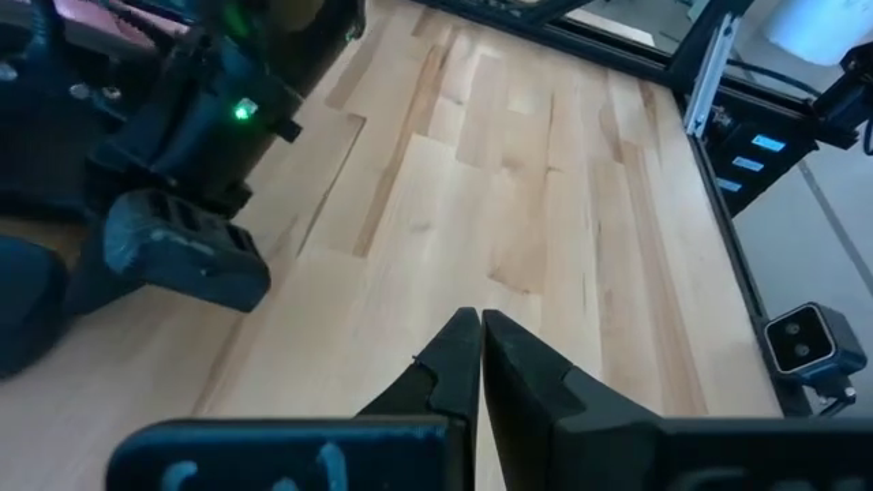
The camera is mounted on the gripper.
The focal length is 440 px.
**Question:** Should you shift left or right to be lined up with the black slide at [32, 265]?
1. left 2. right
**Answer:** 1. left

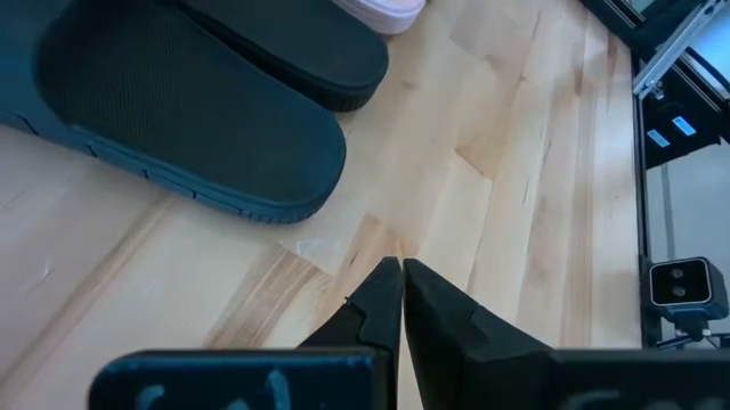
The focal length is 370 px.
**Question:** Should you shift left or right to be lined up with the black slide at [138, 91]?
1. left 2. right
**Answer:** 1. left

